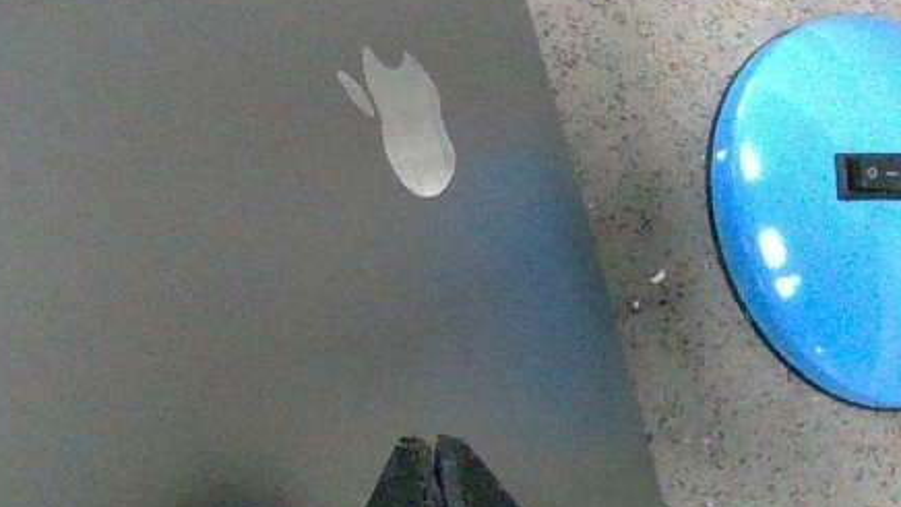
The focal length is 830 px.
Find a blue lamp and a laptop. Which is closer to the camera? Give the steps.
Blue lamp: pixel (858, 135), depth ≈ 27.1 cm
Laptop: pixel (149, 191), depth ≈ 11.3 cm
Comparison: 11.3 < 27.1
Answer: laptop
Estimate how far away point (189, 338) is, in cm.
11.1
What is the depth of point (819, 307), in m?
0.261
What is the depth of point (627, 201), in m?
0.265
